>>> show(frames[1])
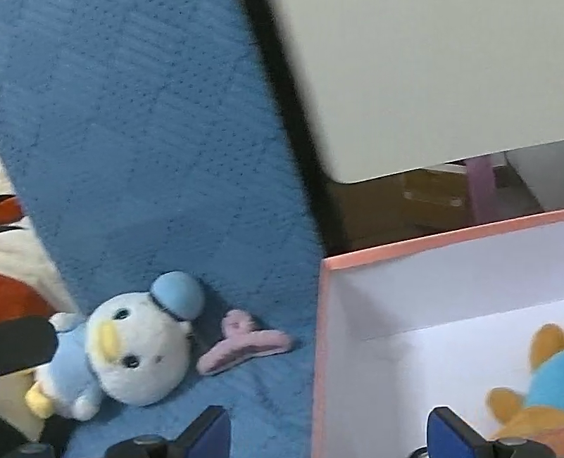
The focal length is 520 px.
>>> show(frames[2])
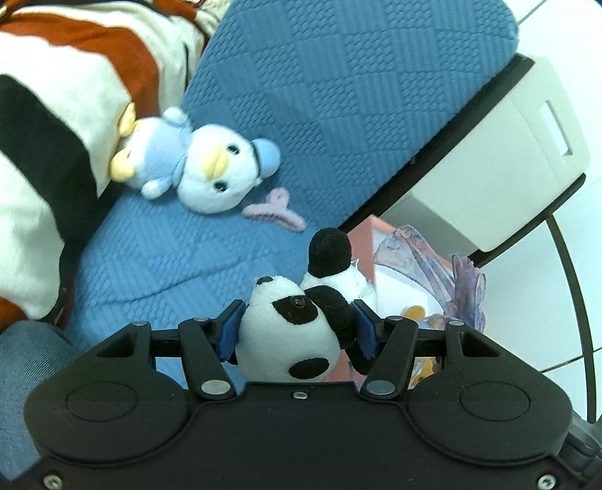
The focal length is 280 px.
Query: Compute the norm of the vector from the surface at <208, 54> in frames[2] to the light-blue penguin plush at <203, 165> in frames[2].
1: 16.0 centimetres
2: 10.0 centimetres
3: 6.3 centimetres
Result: 1: 16.0 centimetres
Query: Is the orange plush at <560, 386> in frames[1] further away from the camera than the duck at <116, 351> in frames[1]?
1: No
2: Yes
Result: 1: No
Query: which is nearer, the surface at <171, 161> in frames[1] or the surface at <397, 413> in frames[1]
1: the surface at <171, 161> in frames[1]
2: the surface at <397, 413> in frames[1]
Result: 2: the surface at <397, 413> in frames[1]
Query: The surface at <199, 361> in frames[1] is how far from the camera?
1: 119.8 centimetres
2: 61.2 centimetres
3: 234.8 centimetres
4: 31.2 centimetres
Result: 2: 61.2 centimetres
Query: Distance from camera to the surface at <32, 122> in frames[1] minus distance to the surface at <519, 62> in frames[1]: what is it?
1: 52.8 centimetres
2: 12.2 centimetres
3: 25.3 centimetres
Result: 2: 12.2 centimetres
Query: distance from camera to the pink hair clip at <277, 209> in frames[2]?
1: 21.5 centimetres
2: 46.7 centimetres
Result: 2: 46.7 centimetres
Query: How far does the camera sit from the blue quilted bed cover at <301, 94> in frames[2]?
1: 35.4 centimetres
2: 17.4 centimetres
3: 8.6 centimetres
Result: 1: 35.4 centimetres
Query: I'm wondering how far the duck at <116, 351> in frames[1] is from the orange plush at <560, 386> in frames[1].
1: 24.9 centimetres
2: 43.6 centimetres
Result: 2: 43.6 centimetres
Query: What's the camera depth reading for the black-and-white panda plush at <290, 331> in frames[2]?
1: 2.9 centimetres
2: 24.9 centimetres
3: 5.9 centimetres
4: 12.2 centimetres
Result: 4: 12.2 centimetres
